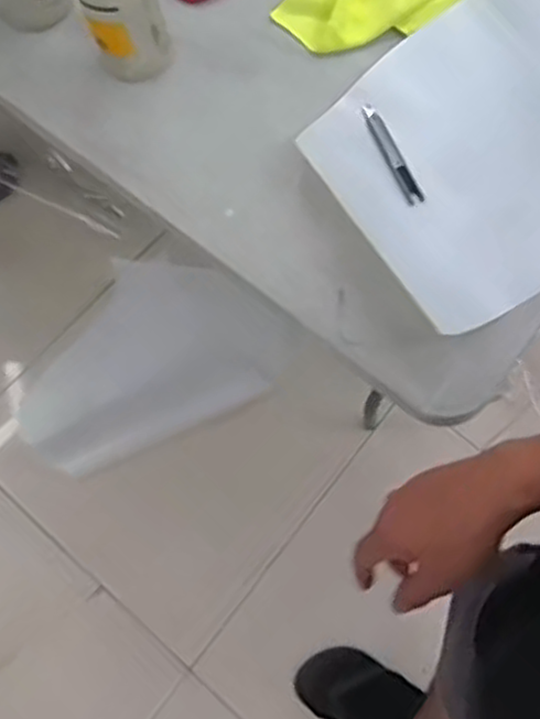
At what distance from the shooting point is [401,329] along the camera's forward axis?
80.2 centimetres

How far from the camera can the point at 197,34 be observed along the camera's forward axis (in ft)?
3.130

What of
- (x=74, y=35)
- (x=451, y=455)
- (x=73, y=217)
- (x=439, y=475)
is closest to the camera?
(x=439, y=475)

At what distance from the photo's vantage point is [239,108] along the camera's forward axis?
92.1 cm

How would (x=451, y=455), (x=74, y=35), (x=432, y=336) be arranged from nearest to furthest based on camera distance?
(x=432, y=336)
(x=74, y=35)
(x=451, y=455)

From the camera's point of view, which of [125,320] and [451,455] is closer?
[451,455]

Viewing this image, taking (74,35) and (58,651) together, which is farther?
(58,651)

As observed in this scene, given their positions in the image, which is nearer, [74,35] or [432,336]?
[432,336]

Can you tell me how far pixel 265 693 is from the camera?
1.441 m

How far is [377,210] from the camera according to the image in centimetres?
80.6

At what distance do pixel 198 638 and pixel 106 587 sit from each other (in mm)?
188

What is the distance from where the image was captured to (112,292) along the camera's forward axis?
1676mm

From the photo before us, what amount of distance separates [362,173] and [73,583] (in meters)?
1.022

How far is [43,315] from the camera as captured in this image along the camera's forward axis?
1.649 meters

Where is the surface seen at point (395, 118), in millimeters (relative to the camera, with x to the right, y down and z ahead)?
(142, -275, 850)

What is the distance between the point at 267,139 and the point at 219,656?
942mm

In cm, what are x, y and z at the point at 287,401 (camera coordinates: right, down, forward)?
(3.7, 7.0, 150.6)

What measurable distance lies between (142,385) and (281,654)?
1.786 feet

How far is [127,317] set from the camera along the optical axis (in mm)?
1661

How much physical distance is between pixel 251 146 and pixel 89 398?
0.843 metres

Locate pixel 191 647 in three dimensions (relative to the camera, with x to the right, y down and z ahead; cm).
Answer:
(-12.5, 48.0, 147.9)

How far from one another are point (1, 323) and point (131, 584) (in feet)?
1.838

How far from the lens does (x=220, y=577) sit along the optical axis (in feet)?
4.844
